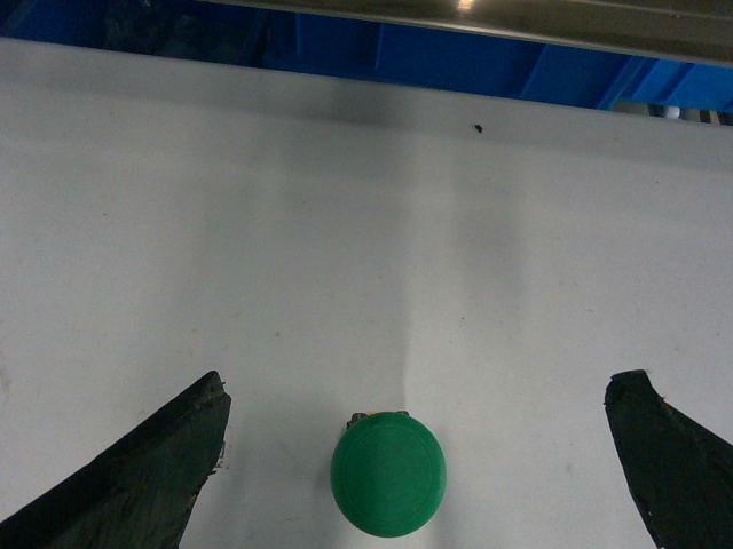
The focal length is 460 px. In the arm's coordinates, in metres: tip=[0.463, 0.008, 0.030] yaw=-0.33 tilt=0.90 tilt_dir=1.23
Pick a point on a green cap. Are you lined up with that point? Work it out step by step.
Green cap: at (388, 474)
Spot straight below the gripper: (400, 409)
Error right in the picture ≈ -0.004 m
Error up in the picture ≈ -0.019 m
Picture right, in the arm's axes = (cos(yaw), sin(yaw)) = (cos(-0.33), sin(-0.33)) = (0.946, -0.324)
Picture up, in the arm's axes = (-sin(yaw), cos(yaw)) = (0.324, 0.946)
Move = error right · picture right + error up · picture up = -0.004 · (0.946, -0.324) + (-0.019) · (0.324, 0.946) = (-0.010, -0.017) m
Goal = tip + move = (0.463, 0.008) + (-0.010, -0.017) = (0.453, -0.009) m
Length of the move = √((-0.010)² + (-0.017)²) = 0.01972 m
Lined up (within 0.02 m)? 0.01972 < 0.02, so yes
